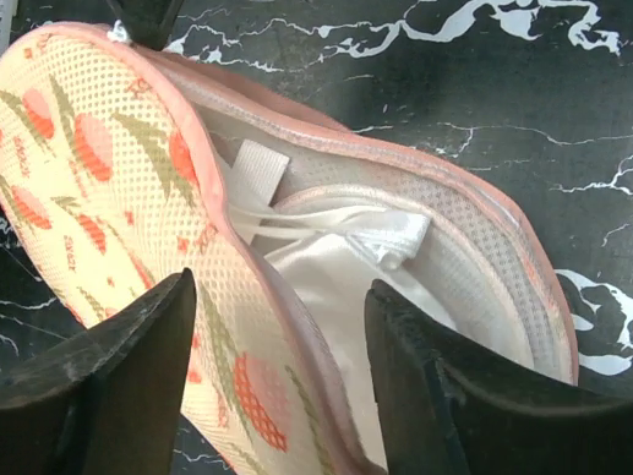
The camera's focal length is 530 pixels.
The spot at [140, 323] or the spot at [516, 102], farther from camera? the spot at [516, 102]
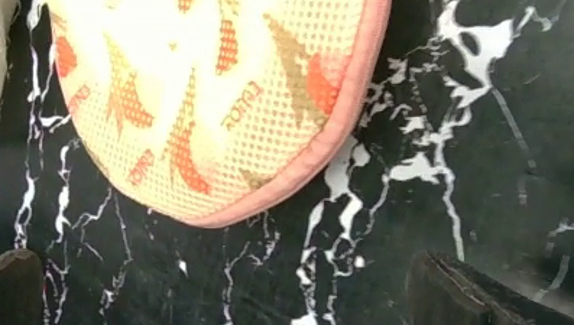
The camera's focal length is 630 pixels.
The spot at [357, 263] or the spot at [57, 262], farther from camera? the spot at [57, 262]
